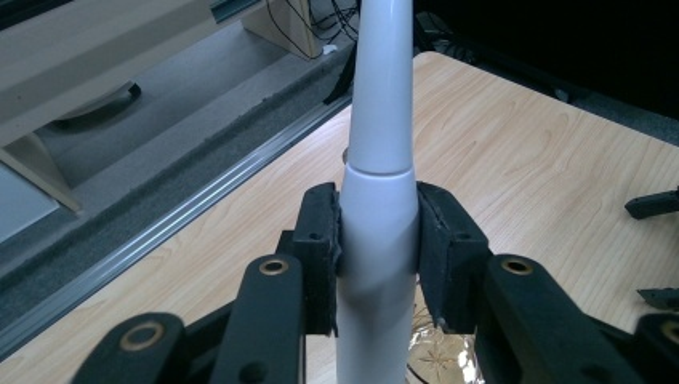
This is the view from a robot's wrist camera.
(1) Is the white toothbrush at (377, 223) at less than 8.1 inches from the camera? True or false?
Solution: True.
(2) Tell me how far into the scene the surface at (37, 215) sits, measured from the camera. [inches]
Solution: 46.4
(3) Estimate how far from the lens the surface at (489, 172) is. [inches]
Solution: 16.4
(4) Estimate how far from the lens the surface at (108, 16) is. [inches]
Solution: 40.7
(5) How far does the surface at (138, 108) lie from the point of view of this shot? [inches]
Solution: 62.6
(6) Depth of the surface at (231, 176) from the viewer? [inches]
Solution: 49.8
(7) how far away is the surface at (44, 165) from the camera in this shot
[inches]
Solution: 51.0
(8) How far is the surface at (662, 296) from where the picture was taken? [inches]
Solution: 11.3
